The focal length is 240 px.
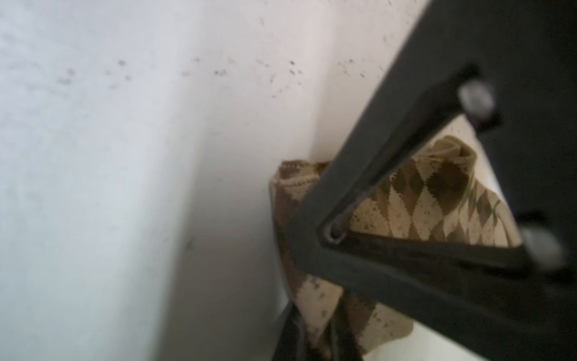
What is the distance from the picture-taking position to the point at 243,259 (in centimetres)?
8.7

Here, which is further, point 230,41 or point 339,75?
point 339,75

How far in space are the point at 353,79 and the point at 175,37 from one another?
0.246 feet

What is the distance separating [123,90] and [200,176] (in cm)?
2.8

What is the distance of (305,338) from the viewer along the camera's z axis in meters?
0.078

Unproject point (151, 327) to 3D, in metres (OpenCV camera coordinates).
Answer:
(-0.039, 0.039, 0.073)

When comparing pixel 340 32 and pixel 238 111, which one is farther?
pixel 340 32

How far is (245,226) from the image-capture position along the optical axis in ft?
0.283

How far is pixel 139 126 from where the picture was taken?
6.8 centimetres

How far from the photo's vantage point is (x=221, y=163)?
81mm

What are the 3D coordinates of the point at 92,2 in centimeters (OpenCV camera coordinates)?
(-4.6, -4.0, 6.2)

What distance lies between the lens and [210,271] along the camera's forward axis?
0.081 metres

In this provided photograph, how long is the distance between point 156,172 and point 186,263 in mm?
27

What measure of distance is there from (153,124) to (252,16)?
4.7cm

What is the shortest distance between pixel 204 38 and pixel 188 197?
46mm

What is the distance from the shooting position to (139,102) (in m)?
0.068

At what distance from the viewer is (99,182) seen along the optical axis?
65mm

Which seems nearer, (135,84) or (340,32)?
(135,84)

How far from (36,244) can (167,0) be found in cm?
6.5

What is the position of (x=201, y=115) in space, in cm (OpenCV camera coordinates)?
(-2.6, -1.9, 7.6)

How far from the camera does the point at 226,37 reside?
0.258ft
